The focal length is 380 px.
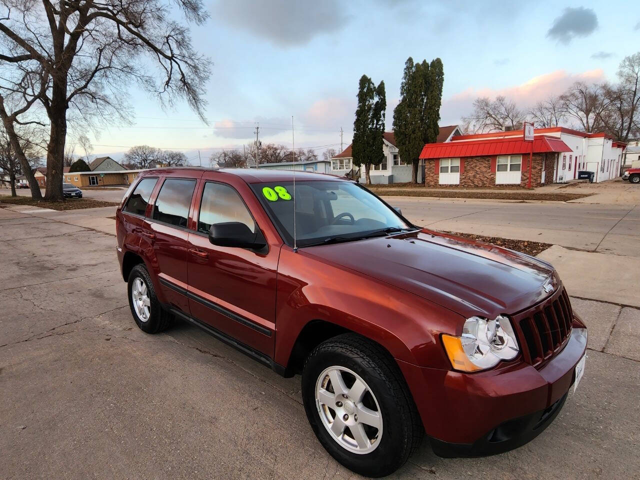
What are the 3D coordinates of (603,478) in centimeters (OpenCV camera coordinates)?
(157, 132, 211)

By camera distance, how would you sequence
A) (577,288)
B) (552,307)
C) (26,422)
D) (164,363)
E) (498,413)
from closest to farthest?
(498,413), (552,307), (26,422), (164,363), (577,288)

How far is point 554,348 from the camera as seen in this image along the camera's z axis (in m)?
2.10

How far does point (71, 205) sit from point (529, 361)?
24.8 metres

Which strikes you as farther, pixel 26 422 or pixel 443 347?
pixel 26 422

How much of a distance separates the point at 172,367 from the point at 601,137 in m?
44.1

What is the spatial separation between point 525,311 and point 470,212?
13.4m

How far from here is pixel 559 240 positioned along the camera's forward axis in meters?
8.59

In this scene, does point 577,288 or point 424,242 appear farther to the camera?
point 577,288

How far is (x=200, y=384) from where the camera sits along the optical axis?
3.10 m

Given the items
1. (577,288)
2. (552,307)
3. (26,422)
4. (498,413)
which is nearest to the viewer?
(498,413)

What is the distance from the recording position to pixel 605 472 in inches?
84.5

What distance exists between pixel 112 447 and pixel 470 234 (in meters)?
8.81

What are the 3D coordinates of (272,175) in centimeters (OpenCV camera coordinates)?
(-41, -57, 332)

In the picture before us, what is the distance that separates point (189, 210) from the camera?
339 centimetres

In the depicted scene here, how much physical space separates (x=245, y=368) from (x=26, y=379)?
183cm

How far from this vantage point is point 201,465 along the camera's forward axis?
2.25 metres

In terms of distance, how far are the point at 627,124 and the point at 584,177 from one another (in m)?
36.6

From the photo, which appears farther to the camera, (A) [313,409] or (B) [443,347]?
(A) [313,409]

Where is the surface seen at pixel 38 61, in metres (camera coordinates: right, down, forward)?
(-14.27, -9.07, 19.28)

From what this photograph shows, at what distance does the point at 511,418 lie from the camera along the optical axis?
1.78 m

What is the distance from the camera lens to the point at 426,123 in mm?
32781

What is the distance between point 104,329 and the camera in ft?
14.0
